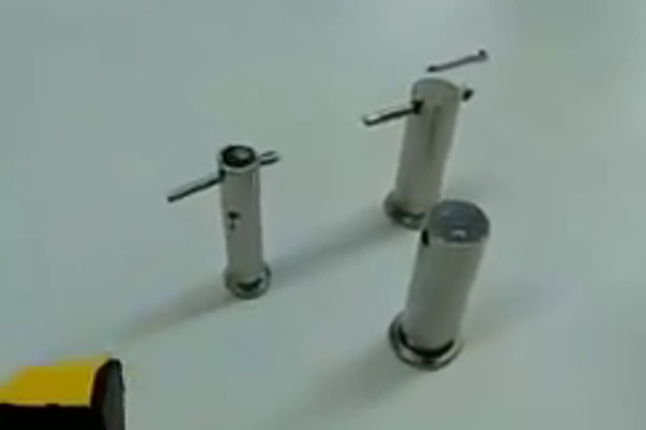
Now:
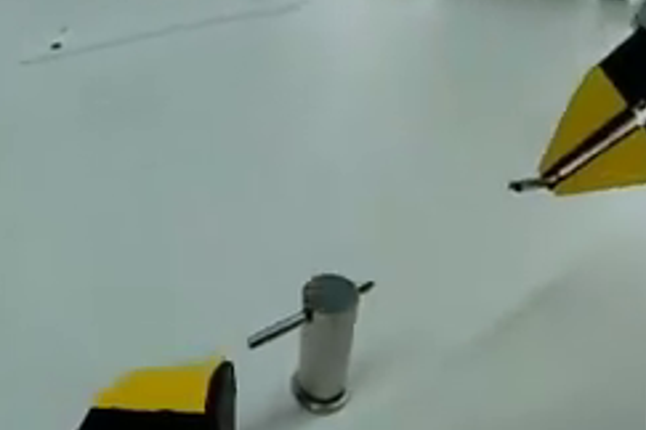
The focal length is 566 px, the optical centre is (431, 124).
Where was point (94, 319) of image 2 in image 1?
[196, 149]
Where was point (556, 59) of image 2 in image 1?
out of view
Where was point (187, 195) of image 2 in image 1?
[286, 61]
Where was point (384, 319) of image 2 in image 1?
[468, 164]
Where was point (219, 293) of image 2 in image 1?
[317, 133]
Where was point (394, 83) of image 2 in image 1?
out of view
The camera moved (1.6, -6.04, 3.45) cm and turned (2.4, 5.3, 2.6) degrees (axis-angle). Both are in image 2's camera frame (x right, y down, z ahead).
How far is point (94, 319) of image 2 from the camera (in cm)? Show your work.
Same point in image 1: (196, 149)
Lens distortion: too large to triangulate
Depth ~ 21.3 cm
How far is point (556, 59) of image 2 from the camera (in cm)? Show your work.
Same point in image 1: out of view, so can't triangulate
Depth ~ 57.1 cm
